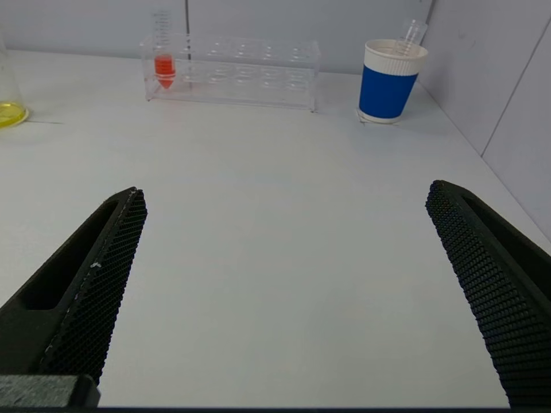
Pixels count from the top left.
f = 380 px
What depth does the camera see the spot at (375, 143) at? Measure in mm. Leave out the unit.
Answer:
465
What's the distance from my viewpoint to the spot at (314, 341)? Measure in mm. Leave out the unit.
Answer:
240
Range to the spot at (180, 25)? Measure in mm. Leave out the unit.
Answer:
632
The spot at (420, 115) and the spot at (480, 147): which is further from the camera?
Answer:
spot at (420, 115)
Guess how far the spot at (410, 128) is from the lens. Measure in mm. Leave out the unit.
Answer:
506
